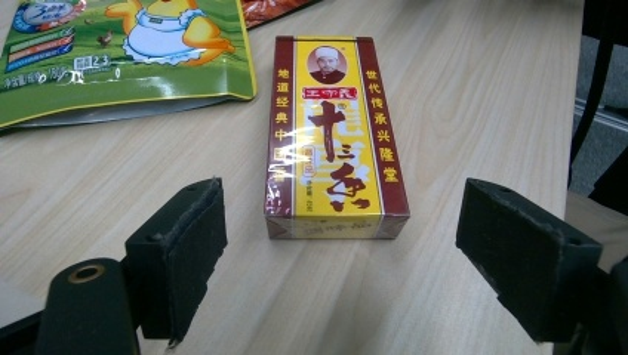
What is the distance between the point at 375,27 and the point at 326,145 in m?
0.14

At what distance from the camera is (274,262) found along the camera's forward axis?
0.456 ft

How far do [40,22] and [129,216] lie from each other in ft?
0.44

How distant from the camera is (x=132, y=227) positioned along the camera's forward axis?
14.4cm

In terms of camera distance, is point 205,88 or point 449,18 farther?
point 449,18

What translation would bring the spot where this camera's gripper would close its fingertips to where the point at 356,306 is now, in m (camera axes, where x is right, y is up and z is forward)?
(0.007, -0.045, 0.017)

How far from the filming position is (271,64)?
21.2 centimetres

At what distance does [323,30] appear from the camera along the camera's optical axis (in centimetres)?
23.6

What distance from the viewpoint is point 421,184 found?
16.6 cm

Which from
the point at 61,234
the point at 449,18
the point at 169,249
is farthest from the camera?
the point at 449,18

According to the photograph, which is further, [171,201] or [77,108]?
[77,108]

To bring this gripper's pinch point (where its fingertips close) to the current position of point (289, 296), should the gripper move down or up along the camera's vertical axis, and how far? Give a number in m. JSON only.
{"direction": "down", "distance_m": 0.041}

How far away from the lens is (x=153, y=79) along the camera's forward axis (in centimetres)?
17.4

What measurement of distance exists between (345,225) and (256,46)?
0.15 m

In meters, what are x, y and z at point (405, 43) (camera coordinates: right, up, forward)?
(0.066, 0.097, 0.232)

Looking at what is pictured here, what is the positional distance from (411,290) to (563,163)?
0.12 meters

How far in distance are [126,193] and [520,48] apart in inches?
10.95

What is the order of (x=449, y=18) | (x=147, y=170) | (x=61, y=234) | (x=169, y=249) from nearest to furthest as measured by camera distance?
(x=169, y=249) < (x=61, y=234) < (x=147, y=170) < (x=449, y=18)

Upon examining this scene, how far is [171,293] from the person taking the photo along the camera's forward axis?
0.209 feet

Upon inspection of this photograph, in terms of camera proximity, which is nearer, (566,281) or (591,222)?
(566,281)

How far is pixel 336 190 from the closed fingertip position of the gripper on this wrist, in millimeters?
20

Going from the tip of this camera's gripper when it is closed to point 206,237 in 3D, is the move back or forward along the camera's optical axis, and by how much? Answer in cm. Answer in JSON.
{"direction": "back", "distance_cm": 3.4}

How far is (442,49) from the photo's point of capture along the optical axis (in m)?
0.23

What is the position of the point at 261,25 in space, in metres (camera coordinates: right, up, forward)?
(-0.039, 0.111, 0.235)

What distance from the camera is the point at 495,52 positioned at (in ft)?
0.76

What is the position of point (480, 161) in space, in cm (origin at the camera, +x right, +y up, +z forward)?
(9.1, 0.9, 17.6)

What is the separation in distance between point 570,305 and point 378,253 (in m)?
0.08
